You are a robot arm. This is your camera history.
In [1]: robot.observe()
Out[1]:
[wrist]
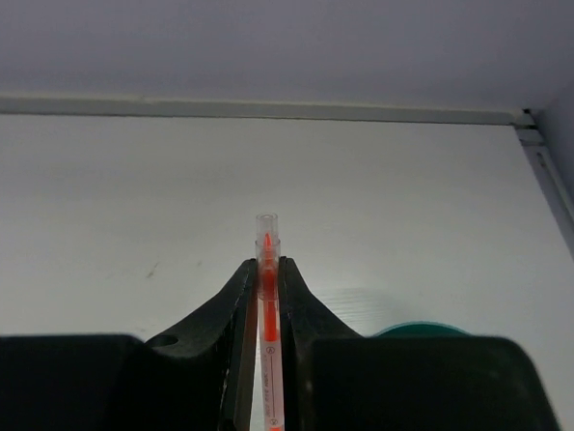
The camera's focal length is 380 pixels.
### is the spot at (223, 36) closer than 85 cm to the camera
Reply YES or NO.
YES

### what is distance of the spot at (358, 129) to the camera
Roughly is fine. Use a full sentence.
From the viewpoint of this photo, the spot at (358, 129) is 47 cm away.

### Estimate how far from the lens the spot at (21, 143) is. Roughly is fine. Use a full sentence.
The photo places the spot at (21, 143) at a depth of 40 cm.

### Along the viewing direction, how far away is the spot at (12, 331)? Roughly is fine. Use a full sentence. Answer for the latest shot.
The range from the camera to the spot at (12, 331) is 31 cm.

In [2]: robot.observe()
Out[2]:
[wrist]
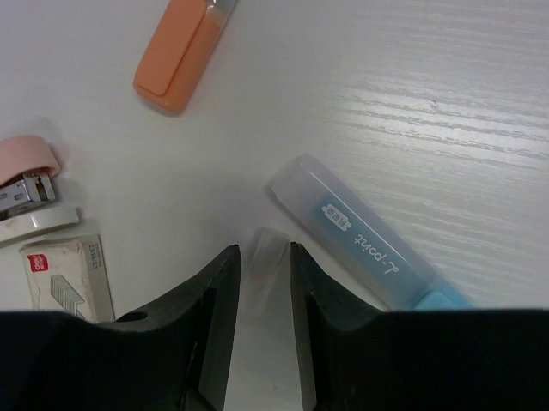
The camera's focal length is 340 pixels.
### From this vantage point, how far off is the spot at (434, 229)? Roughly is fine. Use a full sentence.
The spot at (434, 229) appears at a camera distance of 14 cm.

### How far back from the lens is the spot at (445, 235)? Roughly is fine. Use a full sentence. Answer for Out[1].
From the look of it, the spot at (445, 235) is 42 cm from the camera.

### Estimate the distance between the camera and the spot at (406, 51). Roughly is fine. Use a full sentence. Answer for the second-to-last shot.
Along the camera's viewing axis, the spot at (406, 51) is 44 cm out.

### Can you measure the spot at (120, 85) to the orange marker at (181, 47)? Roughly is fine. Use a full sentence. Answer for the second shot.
The distance from the spot at (120, 85) to the orange marker at (181, 47) is 4 cm.

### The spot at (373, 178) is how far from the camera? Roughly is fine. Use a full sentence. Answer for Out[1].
From where the picture was taken, the spot at (373, 178) is about 44 cm away.

